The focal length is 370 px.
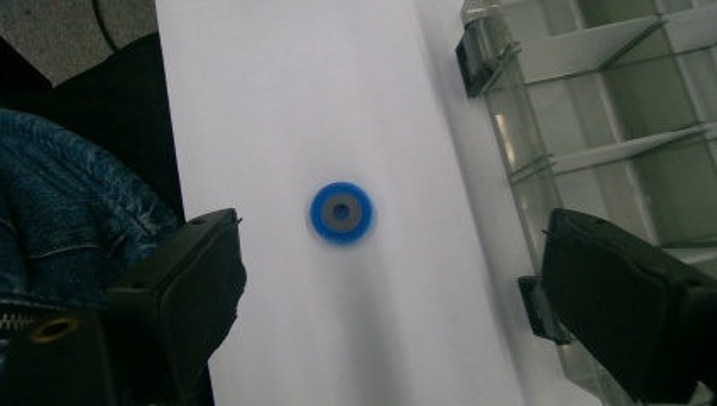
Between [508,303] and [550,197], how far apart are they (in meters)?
0.06

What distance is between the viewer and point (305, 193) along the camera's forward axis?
7.15 inches

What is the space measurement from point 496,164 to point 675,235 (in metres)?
0.09

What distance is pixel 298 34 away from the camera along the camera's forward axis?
194 millimetres

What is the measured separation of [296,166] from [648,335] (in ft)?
0.49

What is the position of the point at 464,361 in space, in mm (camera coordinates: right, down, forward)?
(50, 74, 171)

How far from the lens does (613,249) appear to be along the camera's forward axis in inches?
2.77

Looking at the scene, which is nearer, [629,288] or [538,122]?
[629,288]

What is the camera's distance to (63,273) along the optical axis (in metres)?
0.19

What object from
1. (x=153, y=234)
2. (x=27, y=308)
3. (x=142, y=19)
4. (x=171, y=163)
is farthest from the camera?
(x=142, y=19)

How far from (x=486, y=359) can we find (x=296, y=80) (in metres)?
0.17

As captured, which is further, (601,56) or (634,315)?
(601,56)

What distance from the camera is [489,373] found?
170 millimetres

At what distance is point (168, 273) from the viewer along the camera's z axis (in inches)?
2.46

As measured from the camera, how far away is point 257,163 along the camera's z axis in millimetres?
184

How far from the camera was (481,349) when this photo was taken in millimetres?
172

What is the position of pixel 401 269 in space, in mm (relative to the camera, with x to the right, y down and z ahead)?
(21, 32, 177)
